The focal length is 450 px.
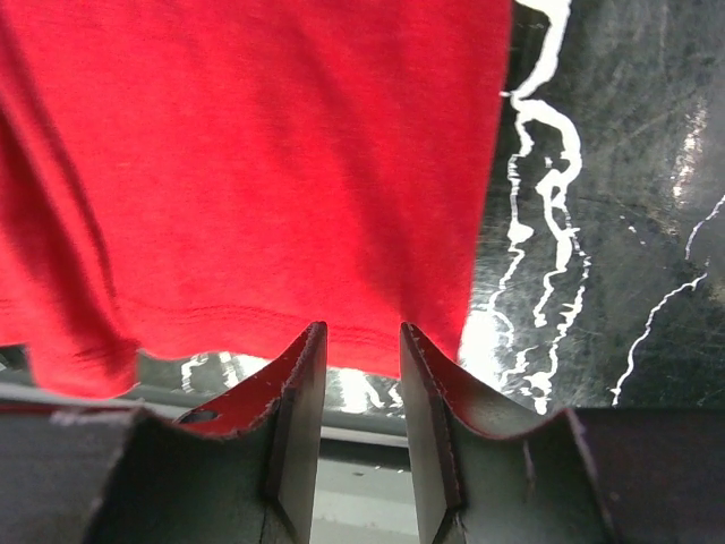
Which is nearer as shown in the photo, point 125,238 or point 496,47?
point 496,47

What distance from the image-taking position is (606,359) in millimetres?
166

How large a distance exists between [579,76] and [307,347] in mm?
102

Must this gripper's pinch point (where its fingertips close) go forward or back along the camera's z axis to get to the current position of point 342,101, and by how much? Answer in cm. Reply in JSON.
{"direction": "back", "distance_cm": 2.0}

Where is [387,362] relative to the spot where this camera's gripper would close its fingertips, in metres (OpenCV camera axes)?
(0.010, 0.016, 0.034)

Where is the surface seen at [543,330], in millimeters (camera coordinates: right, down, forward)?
(65, 20, 164)

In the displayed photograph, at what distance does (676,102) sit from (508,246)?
0.059 meters

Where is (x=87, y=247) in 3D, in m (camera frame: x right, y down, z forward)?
(-0.108, -0.011, 0.170)

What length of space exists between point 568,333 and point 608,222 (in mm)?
47

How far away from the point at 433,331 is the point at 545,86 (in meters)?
0.091

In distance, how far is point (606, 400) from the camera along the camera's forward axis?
0.178m

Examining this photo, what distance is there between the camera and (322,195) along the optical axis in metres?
0.146

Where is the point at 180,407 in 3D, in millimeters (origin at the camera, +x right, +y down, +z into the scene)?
(-104, 73, 246)

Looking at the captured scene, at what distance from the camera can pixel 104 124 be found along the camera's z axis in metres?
0.145

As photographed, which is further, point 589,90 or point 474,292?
point 474,292

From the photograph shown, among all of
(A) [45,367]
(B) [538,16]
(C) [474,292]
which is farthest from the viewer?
(A) [45,367]

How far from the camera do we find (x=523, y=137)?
127 mm

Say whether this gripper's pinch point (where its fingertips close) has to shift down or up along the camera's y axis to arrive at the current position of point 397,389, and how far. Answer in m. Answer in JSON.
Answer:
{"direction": "down", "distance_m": 0.031}

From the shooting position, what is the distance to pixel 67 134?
0.486 ft

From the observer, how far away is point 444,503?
66 mm

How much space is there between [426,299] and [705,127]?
0.095m

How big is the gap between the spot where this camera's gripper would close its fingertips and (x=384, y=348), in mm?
32

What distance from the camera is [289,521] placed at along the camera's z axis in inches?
3.11

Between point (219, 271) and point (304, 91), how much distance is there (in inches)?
3.02

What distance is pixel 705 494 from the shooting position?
3.0 cm

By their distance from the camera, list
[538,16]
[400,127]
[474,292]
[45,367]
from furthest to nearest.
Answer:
[45,367], [474,292], [400,127], [538,16]

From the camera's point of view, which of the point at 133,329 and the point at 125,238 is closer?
the point at 125,238
